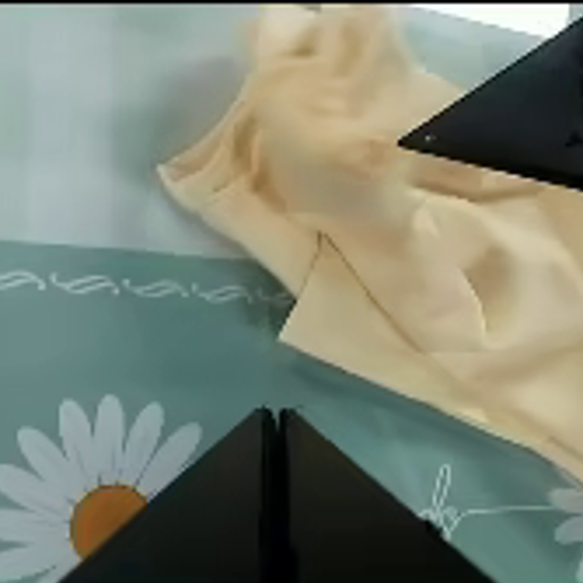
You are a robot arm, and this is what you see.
How far does pixel (438, 137) lie from the point of view of this shot in cm? A rough figure will do.
33 cm
How much deeper does pixel (214, 68) sit in the image than pixel (82, 322) in cm? A rough figure will do.
6 cm
What depth would a depth sensor at the camera report for pixel (270, 235) in cm? A rough figure will do.
43 cm
Give the depth of pixel (148, 448) relative to the camera. Use cm. A rough figure will do.
39 cm
How far does the camera sit from pixel (560, 521) in cm? A rough figure will do.
48 cm
